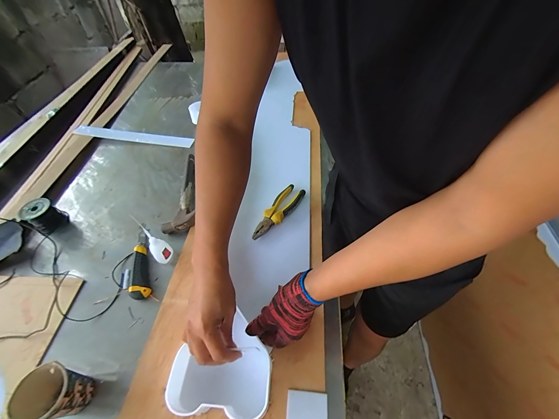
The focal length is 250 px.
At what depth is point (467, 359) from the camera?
35.70 inches

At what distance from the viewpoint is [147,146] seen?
35.71 inches

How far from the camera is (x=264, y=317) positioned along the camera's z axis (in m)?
0.42

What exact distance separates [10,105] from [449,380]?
278.1 cm

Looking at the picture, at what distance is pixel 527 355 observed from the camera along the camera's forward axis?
0.63 metres

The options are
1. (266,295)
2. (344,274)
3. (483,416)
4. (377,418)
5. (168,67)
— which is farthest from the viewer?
(168,67)

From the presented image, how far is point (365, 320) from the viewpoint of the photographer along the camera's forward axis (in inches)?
25.81

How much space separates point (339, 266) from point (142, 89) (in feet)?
4.07

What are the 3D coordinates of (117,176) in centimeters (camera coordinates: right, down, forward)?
(-52.0, -10.7, 80.6)

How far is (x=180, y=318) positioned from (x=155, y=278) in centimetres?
12.6

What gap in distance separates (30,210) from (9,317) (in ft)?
0.84

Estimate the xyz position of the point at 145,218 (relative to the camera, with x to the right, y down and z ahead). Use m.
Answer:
(-0.367, 0.025, 0.689)

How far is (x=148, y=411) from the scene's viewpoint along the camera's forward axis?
413mm

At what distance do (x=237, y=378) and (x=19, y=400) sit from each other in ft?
1.06

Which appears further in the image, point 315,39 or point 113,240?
point 113,240

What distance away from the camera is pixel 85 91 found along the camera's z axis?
1104mm

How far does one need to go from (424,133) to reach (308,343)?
0.41 meters

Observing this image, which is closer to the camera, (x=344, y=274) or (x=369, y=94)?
(x=369, y=94)

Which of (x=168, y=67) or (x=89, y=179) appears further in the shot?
(x=168, y=67)

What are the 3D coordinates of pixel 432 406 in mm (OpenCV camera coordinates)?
(603, 779, 990)

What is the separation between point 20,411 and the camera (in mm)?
379

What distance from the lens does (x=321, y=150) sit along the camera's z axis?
82.3cm

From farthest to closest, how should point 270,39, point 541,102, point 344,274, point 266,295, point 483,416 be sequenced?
point 483,416 > point 266,295 > point 344,274 > point 270,39 > point 541,102
